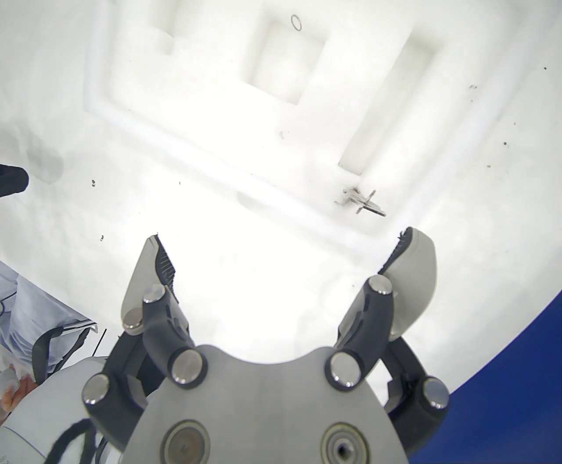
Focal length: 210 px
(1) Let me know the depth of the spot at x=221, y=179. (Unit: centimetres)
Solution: 18.2 centimetres
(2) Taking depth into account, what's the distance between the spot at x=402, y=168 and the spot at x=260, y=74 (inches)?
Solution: 5.0 inches
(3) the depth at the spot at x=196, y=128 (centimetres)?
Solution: 17.2 centimetres
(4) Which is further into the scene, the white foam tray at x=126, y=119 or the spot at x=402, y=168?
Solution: the white foam tray at x=126, y=119
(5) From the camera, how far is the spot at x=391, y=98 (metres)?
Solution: 0.141 metres
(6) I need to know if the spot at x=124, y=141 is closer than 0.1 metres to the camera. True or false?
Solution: false
